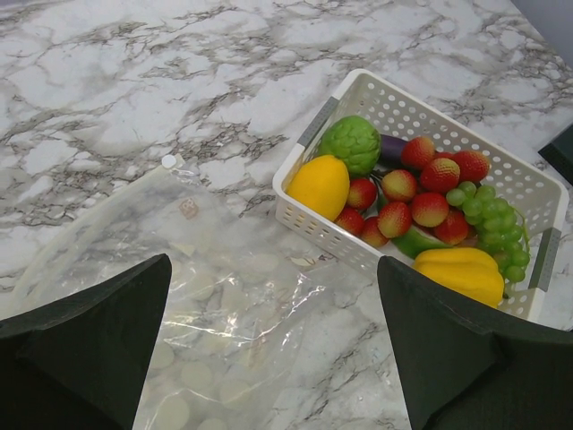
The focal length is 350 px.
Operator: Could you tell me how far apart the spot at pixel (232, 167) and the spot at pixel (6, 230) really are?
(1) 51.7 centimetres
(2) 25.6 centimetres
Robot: (2) 25.6 centimetres
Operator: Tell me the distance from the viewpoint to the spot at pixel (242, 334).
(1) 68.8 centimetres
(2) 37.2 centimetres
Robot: (2) 37.2 centimetres
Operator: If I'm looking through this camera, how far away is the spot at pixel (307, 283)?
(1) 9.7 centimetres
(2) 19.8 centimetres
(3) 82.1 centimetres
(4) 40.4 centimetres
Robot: (4) 40.4 centimetres
